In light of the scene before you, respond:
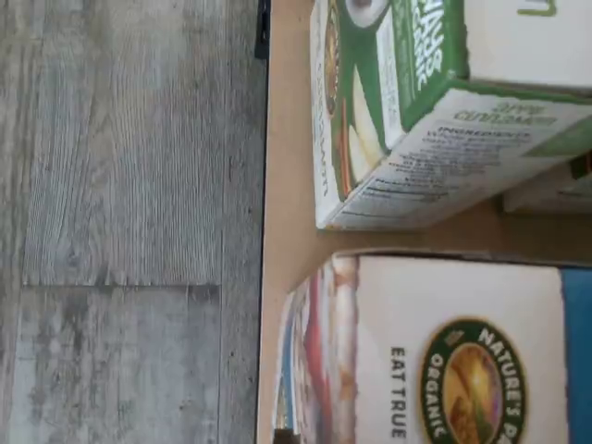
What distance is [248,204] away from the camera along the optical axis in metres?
0.40

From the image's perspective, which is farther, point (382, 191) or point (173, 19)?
point (173, 19)

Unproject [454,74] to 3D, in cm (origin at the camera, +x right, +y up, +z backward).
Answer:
(3.3, 3.4, -12.2)

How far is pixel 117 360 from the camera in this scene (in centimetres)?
37.2

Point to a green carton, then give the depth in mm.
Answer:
(425,111), 139 mm

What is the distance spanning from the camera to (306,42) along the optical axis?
337 mm

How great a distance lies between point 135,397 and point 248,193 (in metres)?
0.16

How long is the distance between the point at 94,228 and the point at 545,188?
285 mm

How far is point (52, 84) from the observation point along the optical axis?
40.1cm

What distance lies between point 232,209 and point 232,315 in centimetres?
7.5

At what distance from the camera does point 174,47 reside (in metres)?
0.41

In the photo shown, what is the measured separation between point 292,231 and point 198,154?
123 mm

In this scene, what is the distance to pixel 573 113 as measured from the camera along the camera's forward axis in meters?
0.14

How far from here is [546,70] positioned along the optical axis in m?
0.12

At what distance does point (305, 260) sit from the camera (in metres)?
0.32

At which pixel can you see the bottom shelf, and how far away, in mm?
(282, 166), 324 mm

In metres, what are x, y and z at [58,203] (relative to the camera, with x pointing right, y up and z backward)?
(-0.169, 0.020, -0.387)

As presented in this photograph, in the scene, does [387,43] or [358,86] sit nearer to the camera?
[387,43]

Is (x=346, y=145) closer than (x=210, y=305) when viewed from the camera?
Yes
